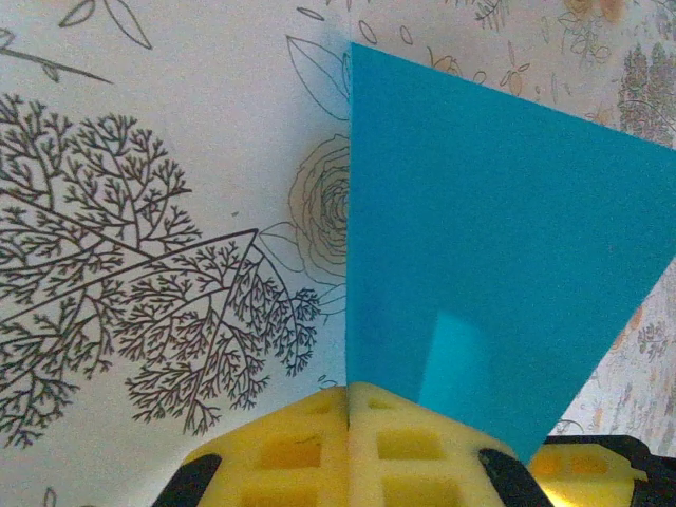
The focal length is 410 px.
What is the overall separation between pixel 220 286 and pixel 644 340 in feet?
1.22

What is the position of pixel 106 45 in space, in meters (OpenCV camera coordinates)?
(-0.042, -0.037, 0.073)

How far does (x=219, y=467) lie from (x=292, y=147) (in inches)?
2.76

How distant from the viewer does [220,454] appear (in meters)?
0.06

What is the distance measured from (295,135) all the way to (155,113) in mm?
32

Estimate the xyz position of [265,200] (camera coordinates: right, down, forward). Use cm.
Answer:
(-1.8, -1.3, 9.7)

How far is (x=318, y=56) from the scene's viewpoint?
0.10 meters

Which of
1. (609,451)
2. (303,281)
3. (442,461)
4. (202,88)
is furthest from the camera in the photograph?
(609,451)

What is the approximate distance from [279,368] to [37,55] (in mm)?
80

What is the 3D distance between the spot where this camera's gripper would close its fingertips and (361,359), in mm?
26

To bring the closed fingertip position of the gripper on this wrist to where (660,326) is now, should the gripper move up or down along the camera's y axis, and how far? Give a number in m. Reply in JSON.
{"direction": "down", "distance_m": 0.031}

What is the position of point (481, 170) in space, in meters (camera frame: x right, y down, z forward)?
(0.035, -0.021, 0.102)

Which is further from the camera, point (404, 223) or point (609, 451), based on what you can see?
point (609, 451)

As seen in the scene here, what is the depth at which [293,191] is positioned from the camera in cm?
10.2

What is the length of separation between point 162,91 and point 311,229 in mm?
46

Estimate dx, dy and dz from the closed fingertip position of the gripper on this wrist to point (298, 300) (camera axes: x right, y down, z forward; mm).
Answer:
(-13, -22, 13)

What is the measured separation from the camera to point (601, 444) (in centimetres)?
13.7

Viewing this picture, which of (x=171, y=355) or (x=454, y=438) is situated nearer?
(x=454, y=438)

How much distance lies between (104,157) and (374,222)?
0.214 feet

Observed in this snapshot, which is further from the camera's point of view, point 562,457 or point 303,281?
point 562,457

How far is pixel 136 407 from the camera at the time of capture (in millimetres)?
84

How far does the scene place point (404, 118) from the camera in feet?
0.35

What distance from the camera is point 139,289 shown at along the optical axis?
3.21 inches

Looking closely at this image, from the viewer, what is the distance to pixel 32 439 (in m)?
0.07

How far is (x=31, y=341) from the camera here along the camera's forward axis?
0.233 feet

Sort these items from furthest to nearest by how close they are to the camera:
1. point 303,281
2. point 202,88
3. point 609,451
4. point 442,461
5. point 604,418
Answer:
point 604,418 → point 609,451 → point 303,281 → point 202,88 → point 442,461

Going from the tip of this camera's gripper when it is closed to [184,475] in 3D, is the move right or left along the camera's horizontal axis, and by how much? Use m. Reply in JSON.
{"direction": "left", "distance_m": 0.025}
